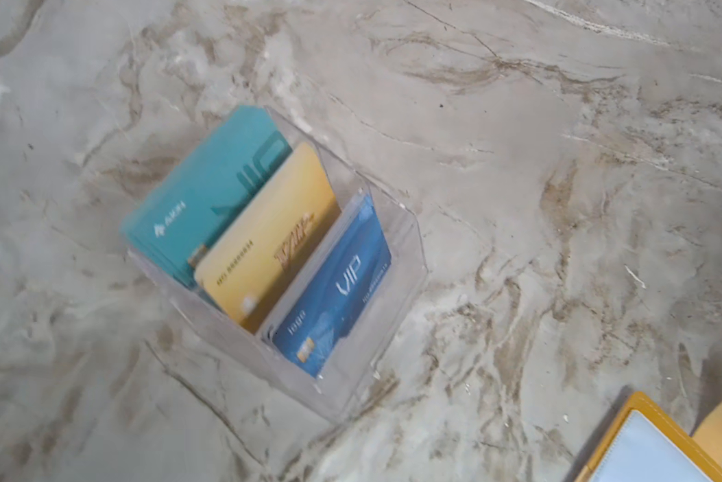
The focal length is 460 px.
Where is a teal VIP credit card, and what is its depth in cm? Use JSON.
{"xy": [195, 203], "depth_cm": 21.4}
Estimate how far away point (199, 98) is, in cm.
32.4
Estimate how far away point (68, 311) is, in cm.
25.1
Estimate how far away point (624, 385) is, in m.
0.281
